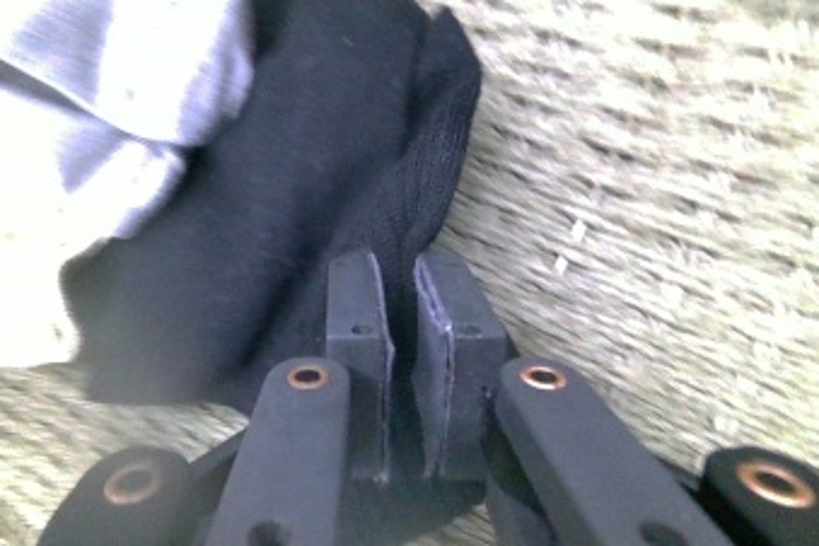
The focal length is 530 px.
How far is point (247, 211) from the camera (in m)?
0.153
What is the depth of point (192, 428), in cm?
16.8
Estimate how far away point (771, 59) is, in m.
0.132
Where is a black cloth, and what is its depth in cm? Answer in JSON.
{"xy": [320, 182], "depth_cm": 14.5}
